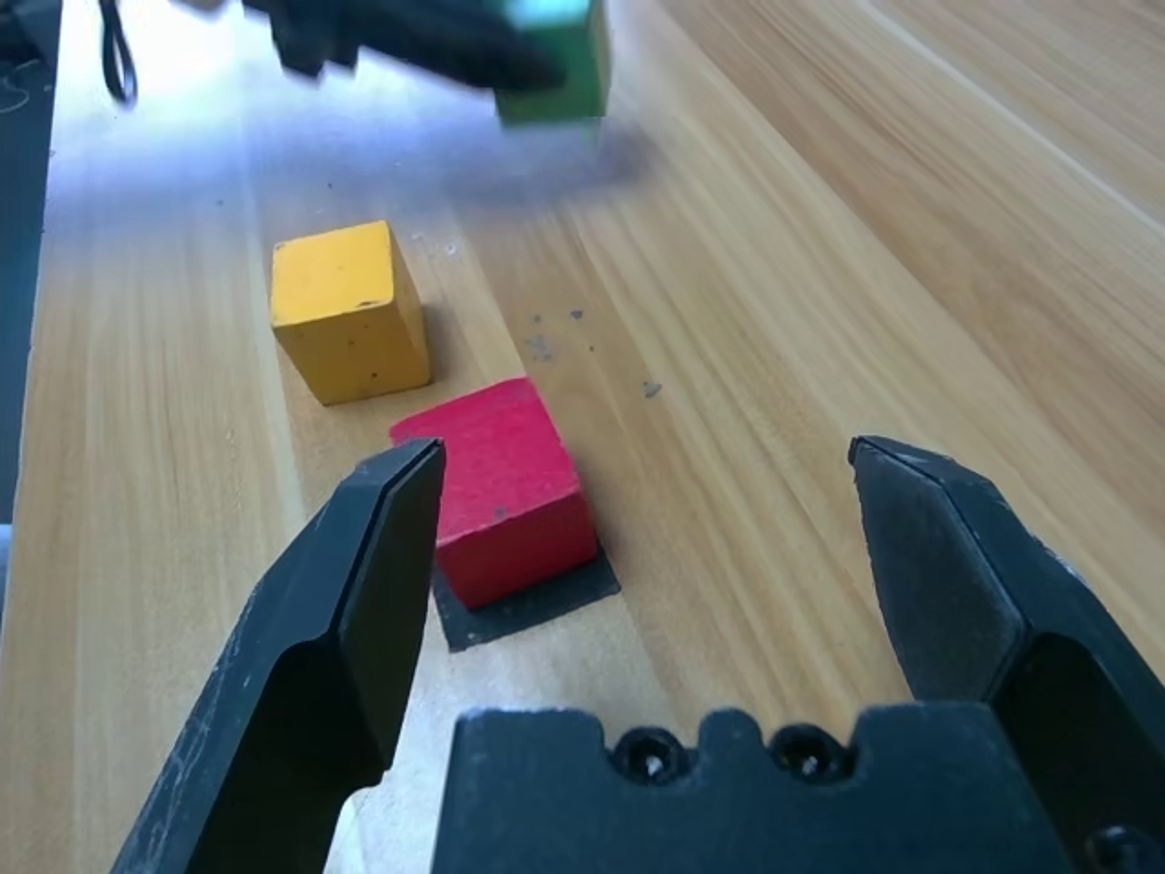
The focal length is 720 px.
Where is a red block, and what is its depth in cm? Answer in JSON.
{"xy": [516, 527], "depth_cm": 16.5}
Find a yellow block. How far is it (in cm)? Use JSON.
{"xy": [346, 308], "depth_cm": 20.3}
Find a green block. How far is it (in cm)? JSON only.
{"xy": [568, 28], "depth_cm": 22.9}
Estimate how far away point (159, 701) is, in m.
0.186
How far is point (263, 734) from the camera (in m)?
0.070
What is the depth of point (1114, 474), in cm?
19.3
